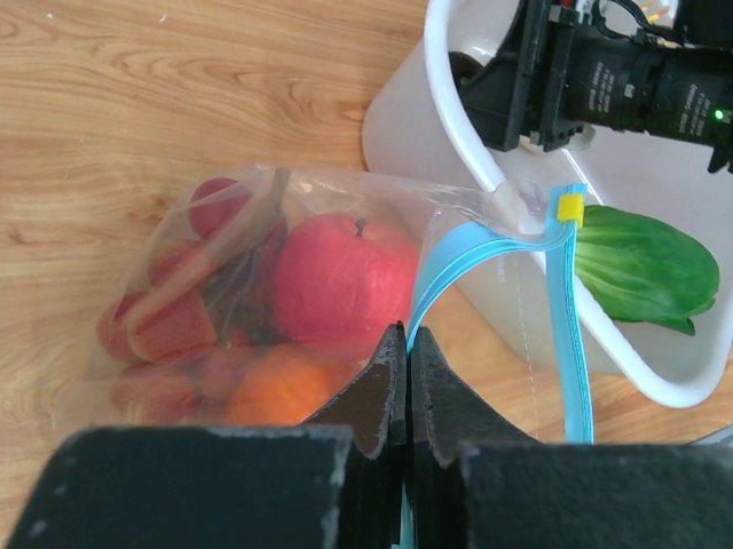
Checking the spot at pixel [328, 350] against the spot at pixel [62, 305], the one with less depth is the spot at pixel [328, 350].
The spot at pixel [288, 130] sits 38.0 cm from the camera.
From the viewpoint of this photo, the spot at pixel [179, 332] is 27.3 cm away.
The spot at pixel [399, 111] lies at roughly 32.9 cm from the camera.
